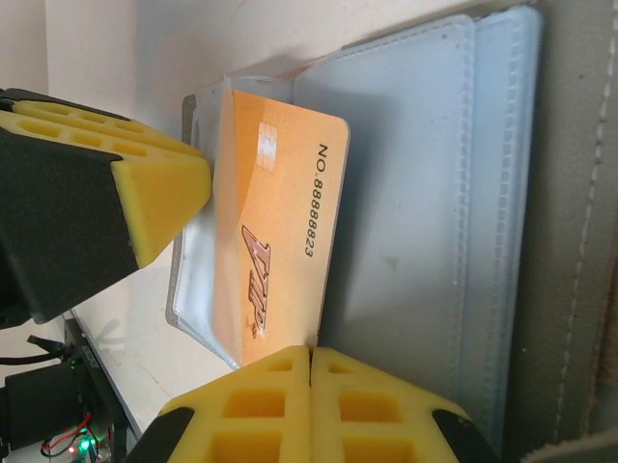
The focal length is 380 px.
How far away does the orange credit card at (280, 222) sit from the point where this was shot? (in cm) Just the number. 9.3
In this picture, how far from the camera is the spot at (101, 203)? (in cm) Just the number. 10.6
is the camera less than 10 cm away from the spot at (302, 137) Yes
